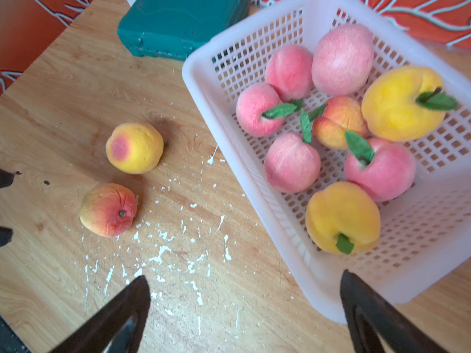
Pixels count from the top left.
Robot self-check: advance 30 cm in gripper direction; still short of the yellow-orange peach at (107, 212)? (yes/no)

No.

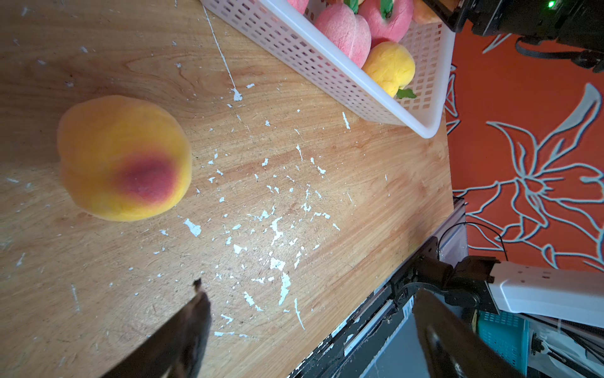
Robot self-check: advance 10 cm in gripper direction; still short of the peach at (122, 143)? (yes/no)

No.

